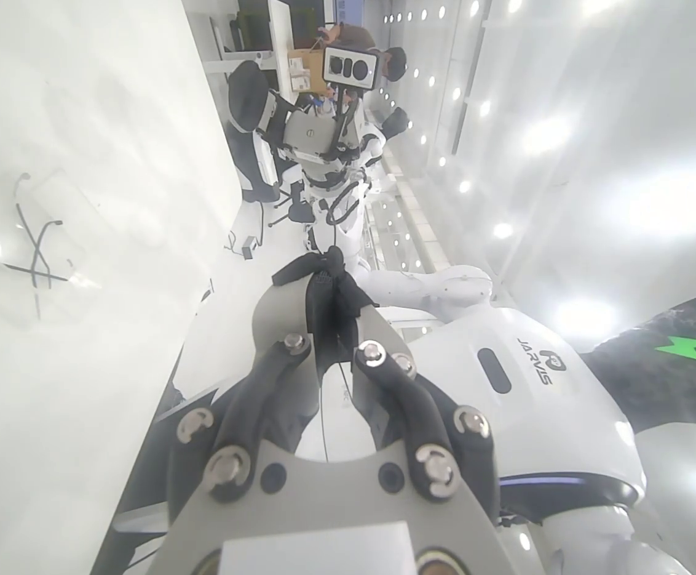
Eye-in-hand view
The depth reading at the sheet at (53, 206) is two hundred forty-five millimetres.
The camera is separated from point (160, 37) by four hundred fifteen millimetres.
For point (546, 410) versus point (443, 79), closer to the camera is point (546, 410).
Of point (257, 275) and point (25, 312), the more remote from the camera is point (257, 275).
